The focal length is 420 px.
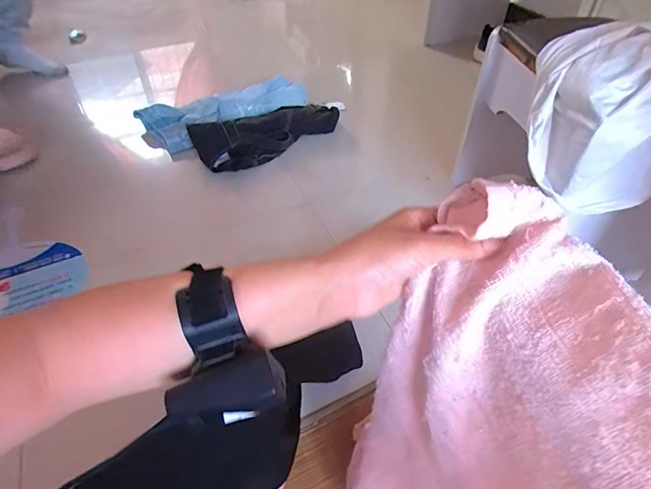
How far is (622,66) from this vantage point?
568mm

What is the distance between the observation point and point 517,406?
26.6 cm

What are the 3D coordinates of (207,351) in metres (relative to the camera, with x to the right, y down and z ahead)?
(-0.076, 0.069, 0.271)

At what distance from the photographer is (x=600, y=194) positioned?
629 millimetres

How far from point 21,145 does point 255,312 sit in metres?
1.09

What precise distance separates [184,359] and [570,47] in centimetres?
68.9

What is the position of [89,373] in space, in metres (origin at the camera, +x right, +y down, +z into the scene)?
(-0.143, 0.078, 0.255)

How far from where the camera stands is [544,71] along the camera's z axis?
653 millimetres

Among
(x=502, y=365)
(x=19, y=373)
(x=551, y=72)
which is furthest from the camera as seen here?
(x=551, y=72)

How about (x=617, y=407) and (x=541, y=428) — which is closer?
(x=617, y=407)

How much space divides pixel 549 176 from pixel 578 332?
0.50m

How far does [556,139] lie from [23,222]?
1.26 metres

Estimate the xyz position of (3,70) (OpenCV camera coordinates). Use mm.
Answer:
(-1328, -719, 1735)

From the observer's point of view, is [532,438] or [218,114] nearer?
[532,438]

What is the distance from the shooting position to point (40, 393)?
24.3 centimetres

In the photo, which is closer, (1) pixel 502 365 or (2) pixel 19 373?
(2) pixel 19 373

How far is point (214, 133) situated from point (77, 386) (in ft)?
2.95

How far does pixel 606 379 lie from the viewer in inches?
8.57

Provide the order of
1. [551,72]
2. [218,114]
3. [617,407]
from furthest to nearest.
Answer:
[218,114]
[551,72]
[617,407]

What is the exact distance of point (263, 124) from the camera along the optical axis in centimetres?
116.2

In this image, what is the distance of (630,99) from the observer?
55.1cm

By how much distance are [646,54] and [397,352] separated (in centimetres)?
55.3

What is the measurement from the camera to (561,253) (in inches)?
9.91
